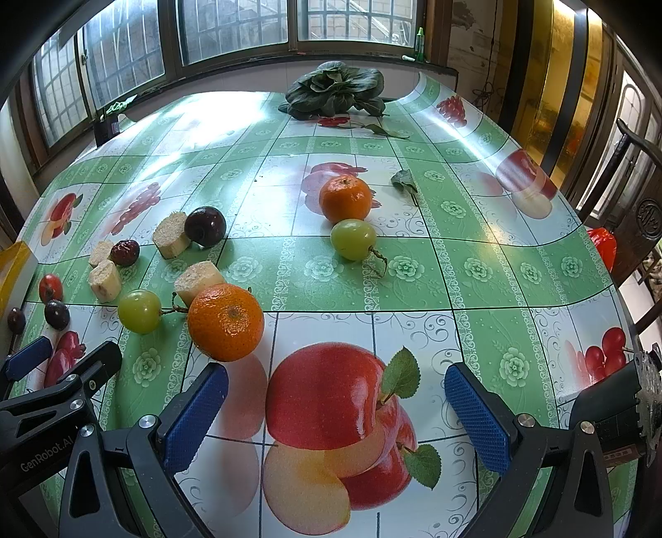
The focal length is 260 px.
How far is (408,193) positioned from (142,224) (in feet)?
0.802

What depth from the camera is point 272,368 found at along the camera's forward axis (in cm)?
11.5

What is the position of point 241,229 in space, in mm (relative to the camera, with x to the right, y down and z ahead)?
(-66, -47, 172)

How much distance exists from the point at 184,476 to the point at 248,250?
0.138 m

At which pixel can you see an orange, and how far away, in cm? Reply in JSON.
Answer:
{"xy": [225, 322], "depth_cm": 9.9}

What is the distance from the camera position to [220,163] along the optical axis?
0.243 meters

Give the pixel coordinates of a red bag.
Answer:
[602,243]

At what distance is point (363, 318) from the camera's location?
13.1 cm

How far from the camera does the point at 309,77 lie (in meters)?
0.296

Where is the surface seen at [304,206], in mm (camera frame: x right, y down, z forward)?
(-22, -67, 187)

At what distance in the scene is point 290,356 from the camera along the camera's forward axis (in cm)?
11.9

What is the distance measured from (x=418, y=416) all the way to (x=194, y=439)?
9.3 centimetres

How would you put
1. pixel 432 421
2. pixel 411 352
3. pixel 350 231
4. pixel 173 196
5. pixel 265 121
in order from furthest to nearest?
pixel 265 121 → pixel 173 196 → pixel 350 231 → pixel 411 352 → pixel 432 421

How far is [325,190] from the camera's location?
15.9 centimetres

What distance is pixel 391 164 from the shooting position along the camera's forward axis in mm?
234

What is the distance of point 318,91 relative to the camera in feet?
0.947

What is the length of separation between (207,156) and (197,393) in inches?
11.76

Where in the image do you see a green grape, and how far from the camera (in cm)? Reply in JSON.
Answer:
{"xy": [139, 311], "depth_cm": 10.9}

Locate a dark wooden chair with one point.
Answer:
[637, 214]

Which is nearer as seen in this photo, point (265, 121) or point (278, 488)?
point (278, 488)
